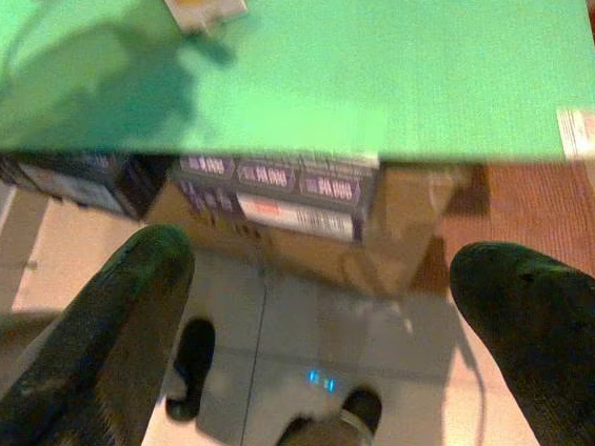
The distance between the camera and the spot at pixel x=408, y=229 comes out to thirty-nine centimetres.
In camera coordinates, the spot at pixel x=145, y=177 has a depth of twenty-nine centimetres.
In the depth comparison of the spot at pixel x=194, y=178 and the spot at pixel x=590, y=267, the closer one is the spot at pixel x=194, y=178.
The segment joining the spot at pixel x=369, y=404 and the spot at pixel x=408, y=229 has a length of thirty-eight centimetres.
